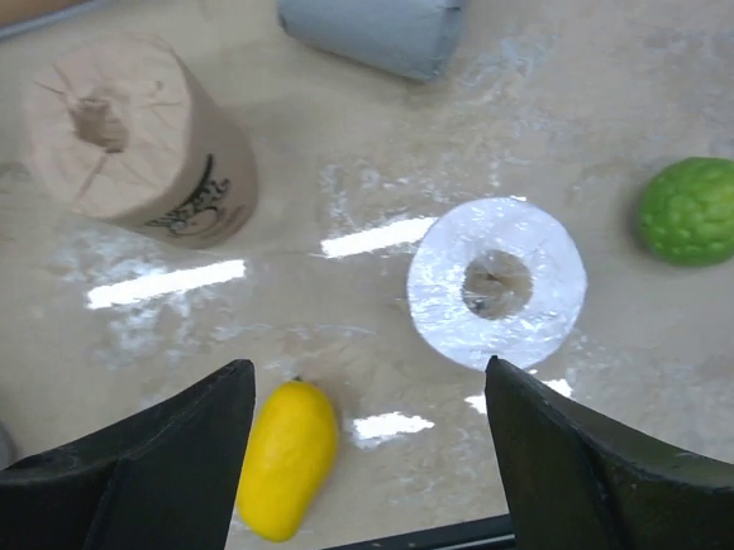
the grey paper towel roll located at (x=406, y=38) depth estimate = 30.9 centimeters
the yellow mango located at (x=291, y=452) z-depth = 33.4 centimeters
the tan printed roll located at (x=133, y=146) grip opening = 10.2 centimeters
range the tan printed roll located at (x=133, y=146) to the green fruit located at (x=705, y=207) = 34.6 centimeters
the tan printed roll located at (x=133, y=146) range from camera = 27.5 centimeters
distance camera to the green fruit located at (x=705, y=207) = 31.0 centimeters
